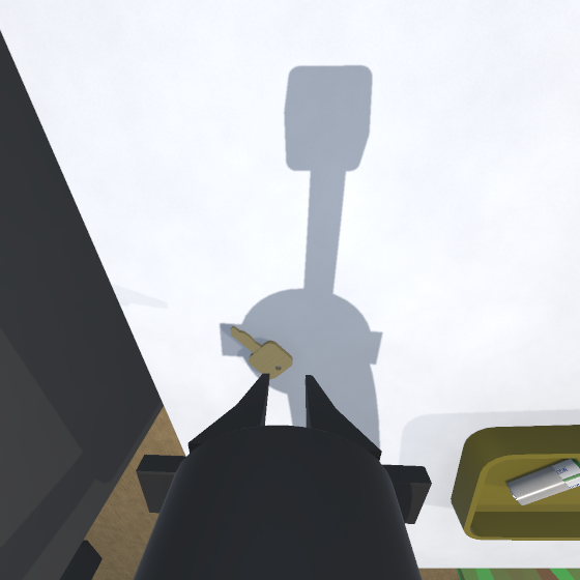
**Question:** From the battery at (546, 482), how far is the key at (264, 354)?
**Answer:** I'd say 8.9in.

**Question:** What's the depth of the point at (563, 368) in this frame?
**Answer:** Estimated at 6.6in.

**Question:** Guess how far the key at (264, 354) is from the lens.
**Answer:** I'd say 6.7in.

